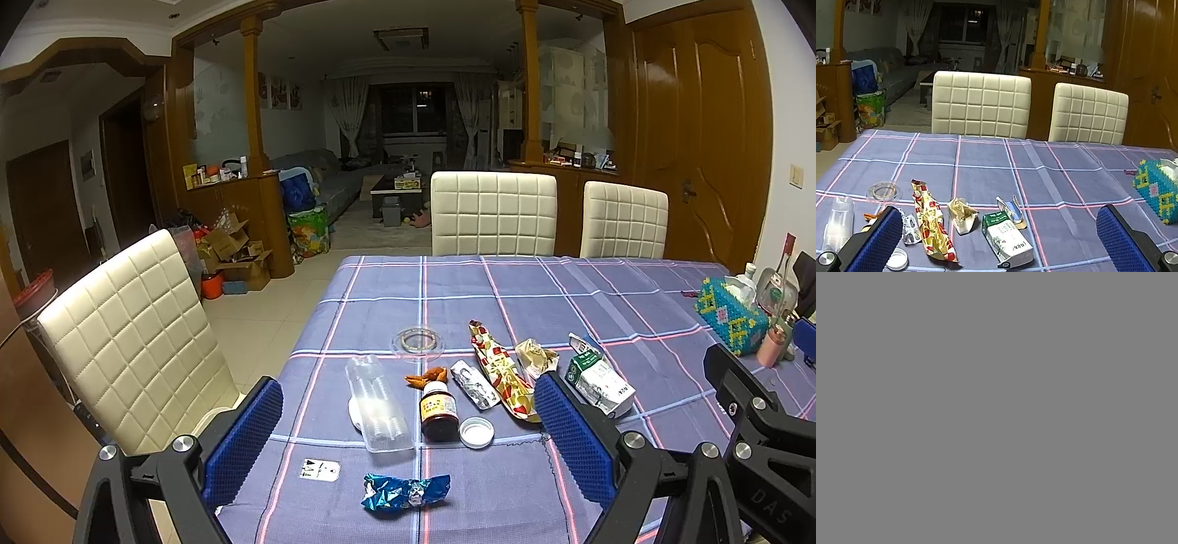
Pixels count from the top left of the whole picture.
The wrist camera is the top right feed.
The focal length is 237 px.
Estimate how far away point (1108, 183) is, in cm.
62.6
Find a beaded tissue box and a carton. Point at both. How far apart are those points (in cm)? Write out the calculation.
Beaded tissue box: at (1164, 191), depth ≈ 48.2 cm
Carton: at (1006, 239), depth ≈ 36.0 cm
Gap in the image plane ≈ 40.8 cm
Depth gap = 48.2 − 36.0 = 12.2 cm
Straight-line distance = √(gap in the image plane² + depth gap²) = √(40.8² + 12.2²) = 42.6 cm
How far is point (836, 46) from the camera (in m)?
1.835
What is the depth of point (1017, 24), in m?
5.168
